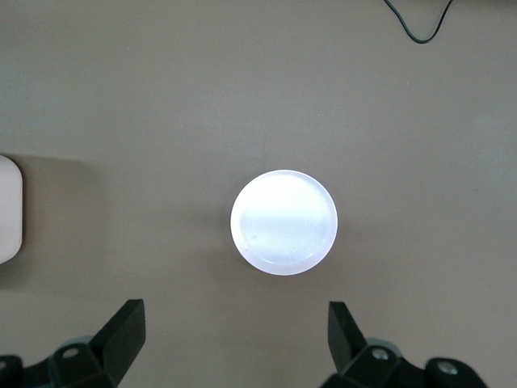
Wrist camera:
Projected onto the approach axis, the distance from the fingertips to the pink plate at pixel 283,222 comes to thirty-nine centimetres.
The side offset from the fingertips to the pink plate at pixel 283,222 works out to six centimetres right.
